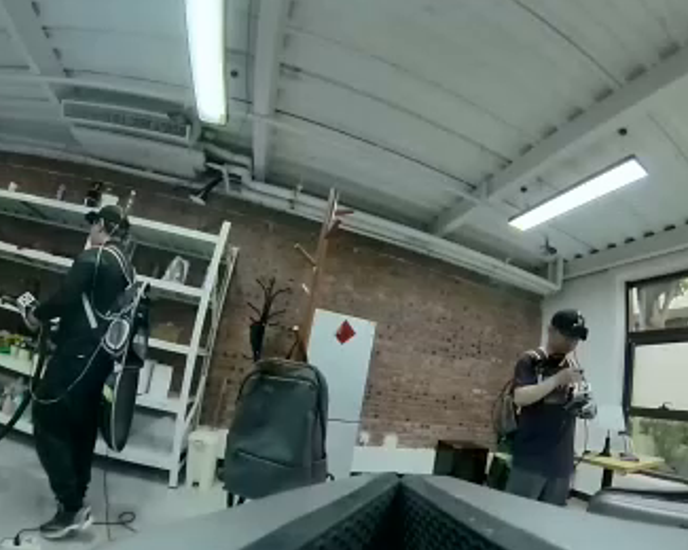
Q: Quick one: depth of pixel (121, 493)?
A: Approx. 1.53 m.
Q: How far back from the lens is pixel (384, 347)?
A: Approx. 3.09 m.
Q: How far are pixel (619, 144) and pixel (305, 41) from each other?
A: Approx. 2.11 m.
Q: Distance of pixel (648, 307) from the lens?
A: Approx. 2.50 m.
